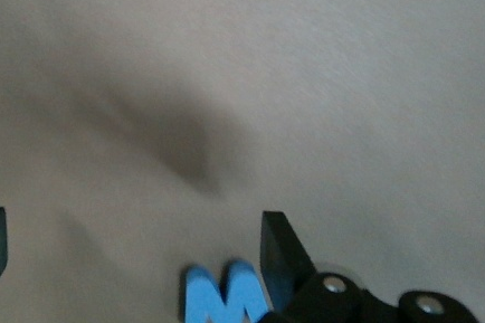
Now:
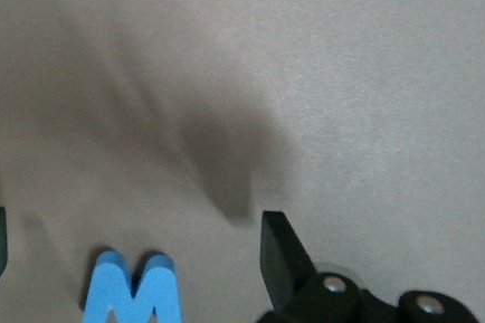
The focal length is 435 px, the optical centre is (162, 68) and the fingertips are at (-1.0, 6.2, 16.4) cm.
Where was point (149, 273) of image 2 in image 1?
[234, 280]
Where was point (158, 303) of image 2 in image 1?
[248, 305]
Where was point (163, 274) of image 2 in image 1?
[247, 279]
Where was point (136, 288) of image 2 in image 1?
[226, 296]
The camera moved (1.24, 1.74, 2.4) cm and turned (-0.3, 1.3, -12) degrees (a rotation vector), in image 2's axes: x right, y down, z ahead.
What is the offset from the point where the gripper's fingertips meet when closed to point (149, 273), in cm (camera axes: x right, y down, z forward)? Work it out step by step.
In image 1: (234, 280)
Lens distortion: small
Corrected for the turn = (234, 280) rotated by (0.3, -1.3, 12) degrees = (179, 286)
Shift in x = 179 - 149 = 30 px
Pixels from centre = 179 - 162 = 17 px
Depth = (focal length * move right - pixels from centre * move ahead) / shift = (435 * 1.24 - 17 * 2.4) / 30 = (539.4 - 40.8) / 30 = 498.6 / 30 = 16.6 cm
Right of the camera = (x - centre x) * depth / focal length = (149 - 162) * 16.6 / 435 = -0.5 cm
Down from the camera = (y - centre y) * depth / focal length = (273 - 68) * 16.6 / 435 = 7.8 cm
Offset = (right, down, depth) - fingertips = (-0.5, 7.8, 16.6) - (-1.0, 6.2, 16.4) = (0.5, 1.6, 0.2) cm
Between the fingers? maybe
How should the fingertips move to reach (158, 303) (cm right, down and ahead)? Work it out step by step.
In image 1: (248, 305)
Lens distortion: small
Corrected for the turn = (248, 305) rotated by (0.3, -1.3, 12) degrees = (187, 313)
Shift in x = 187 - 158 = 29 px
Pixels from centre = 187 - 162 = 25 px
Depth = (focal length * move right - pixels from centre * move ahead) / shift = (435 * 1.24 - 25 * 2.4) / 29 = (539.4 - 60) / 29 = 479.4 / 29 = 16.5 cm
Right of the camera = (x - centre x) * depth / focal length = (158 - 162) * 16.5 / 435 = -0.2 cm
Down from the camera = (y - centre y) * depth / focal length = (303 - 68) * 16.5 / 435 = 8.9 cm
Offset = (right, down, depth) - fingertips = (-0.2, 8.9, 16.5) - (-1.0, 6.2, 16.4) = (0.8, 2.7, 0.1) cm
Between the fingers? no
